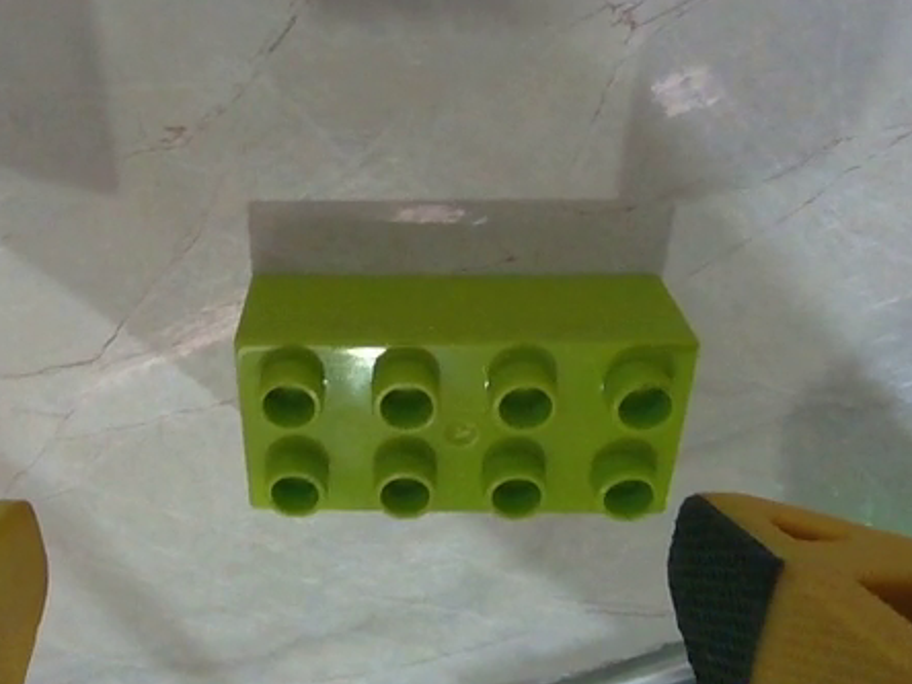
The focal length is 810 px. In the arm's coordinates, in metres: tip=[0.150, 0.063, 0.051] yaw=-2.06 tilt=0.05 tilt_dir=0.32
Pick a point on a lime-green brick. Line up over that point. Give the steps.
Lime-green brick: pixel (463, 395)
Spot straight below the gripper: (363, 412)
Gap right in the image: about 0.013 m
Gap up in the image: about 0.003 m
Image right, in the arm's axes = (cos(yaw), sin(yaw)) = (cos(-2.06), sin(-2.06)) = (-0.470, -0.883)
Image up, in the arm's axes = (-sin(yaw), cos(yaw)) = (0.883, -0.470)
Move = gap right * image right + gap up * image up = 0.013 * (-0.470, -0.883) + 0.003 * (0.883, -0.470) = (-0.003, -0.013) m
Target = tip + move = (0.150, 0.063) + (-0.003, -0.013) = (0.147, 0.050) m
Distance to move = sqrt((-0.003)^2 + (-0.013)^2) = 0.013 m
Lined up before the move (within 0.02 m)? 0.013 < 0.02, so yes
